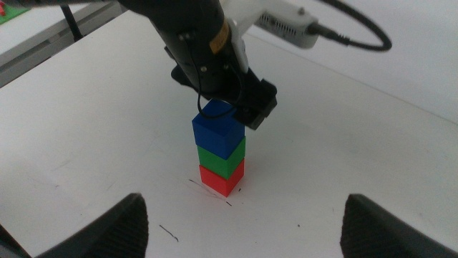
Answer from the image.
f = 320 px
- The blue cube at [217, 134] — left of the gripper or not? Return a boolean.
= True
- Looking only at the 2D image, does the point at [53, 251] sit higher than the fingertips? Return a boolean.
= False
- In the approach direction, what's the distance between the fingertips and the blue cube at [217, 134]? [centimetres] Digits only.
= 26.3
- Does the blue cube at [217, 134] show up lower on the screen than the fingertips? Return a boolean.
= False
